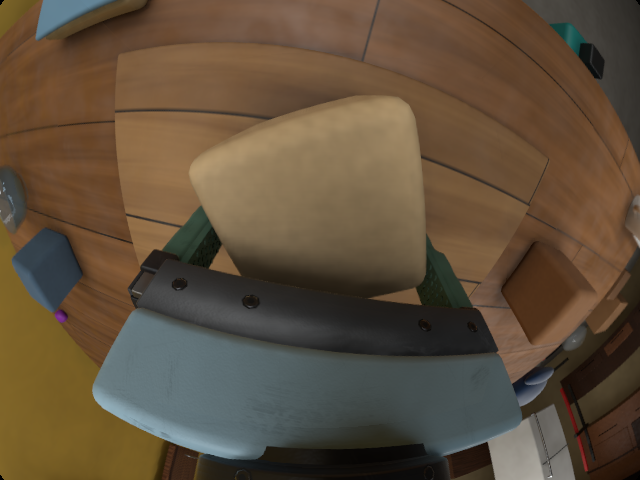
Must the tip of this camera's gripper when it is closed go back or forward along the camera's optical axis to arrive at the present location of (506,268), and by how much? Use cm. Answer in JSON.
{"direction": "forward", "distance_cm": 6.1}

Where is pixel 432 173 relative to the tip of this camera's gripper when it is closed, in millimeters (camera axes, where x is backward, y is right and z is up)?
(-4, 78, 34)

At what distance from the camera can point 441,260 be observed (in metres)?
0.120

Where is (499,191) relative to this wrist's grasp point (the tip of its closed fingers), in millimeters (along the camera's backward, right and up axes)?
(-7, 147, 27)

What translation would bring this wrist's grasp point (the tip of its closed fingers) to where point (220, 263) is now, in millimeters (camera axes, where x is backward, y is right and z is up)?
(-56, -96, -36)

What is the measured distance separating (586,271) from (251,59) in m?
0.537

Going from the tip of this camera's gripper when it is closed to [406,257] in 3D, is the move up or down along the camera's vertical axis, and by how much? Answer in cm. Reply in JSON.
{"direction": "down", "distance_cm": 2.1}

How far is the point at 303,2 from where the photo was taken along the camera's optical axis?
9.6 centimetres

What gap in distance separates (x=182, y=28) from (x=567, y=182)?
1.212ft

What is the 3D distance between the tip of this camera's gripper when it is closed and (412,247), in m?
0.077

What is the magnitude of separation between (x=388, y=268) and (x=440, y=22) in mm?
164

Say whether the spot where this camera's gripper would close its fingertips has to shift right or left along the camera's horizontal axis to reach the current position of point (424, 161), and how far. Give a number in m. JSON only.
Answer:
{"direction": "right", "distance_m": 0.070}

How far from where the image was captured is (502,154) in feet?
0.464

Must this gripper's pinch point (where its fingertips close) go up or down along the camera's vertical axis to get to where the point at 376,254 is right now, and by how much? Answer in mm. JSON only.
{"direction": "down", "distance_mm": 19}

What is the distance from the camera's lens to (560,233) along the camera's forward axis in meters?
0.184

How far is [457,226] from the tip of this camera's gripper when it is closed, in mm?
116

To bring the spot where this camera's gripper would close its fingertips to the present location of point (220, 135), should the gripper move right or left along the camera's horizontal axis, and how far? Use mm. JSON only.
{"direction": "left", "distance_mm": 72}

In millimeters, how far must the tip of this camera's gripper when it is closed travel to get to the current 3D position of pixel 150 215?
161

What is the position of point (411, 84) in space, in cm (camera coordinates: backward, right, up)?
(-12.2, 5.8, 9.9)

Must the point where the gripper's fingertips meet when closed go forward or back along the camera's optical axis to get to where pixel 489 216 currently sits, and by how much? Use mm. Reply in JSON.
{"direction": "forward", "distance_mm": 21}
